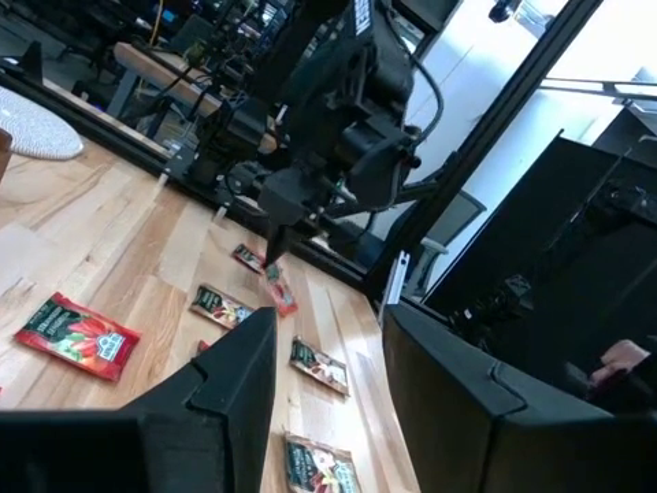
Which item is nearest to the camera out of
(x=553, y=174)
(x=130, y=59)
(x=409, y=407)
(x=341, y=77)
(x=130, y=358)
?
(x=409, y=407)

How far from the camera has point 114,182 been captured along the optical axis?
0.587m

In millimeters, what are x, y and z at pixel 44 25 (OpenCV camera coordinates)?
(-2392, -1865, 3539)

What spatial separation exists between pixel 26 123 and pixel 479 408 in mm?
673

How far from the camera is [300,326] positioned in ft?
1.836

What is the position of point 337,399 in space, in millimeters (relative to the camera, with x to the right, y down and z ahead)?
(8, 161, 469)

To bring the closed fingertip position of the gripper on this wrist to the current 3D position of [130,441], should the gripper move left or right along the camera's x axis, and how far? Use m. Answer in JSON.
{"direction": "left", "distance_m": 0.017}

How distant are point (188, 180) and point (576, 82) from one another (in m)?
3.557

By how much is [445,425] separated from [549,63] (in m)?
0.779

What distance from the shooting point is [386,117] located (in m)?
0.474

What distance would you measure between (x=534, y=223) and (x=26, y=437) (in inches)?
99.13

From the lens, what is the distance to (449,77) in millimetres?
3714

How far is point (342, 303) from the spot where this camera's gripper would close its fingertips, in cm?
62.3

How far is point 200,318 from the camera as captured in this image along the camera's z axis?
43.8 cm

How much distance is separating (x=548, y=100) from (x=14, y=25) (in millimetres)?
4407

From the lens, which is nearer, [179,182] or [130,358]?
[130,358]

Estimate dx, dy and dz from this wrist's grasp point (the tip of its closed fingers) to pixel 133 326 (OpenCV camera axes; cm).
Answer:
(-16.8, 4.8, 25.6)

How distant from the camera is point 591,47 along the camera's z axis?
3.327 meters

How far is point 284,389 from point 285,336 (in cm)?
9.7

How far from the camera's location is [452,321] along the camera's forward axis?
0.923m

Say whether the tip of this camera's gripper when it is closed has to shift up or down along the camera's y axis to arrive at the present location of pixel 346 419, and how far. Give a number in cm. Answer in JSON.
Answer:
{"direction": "down", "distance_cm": 15.4}

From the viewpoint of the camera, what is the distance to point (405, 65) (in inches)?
19.51

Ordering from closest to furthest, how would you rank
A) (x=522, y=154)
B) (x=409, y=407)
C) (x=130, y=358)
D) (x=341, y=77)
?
(x=409, y=407) → (x=130, y=358) → (x=341, y=77) → (x=522, y=154)

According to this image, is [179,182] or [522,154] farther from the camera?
[522,154]

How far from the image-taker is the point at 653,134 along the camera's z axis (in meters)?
3.215

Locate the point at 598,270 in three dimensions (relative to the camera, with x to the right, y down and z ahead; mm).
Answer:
(1033, 92, 1779)
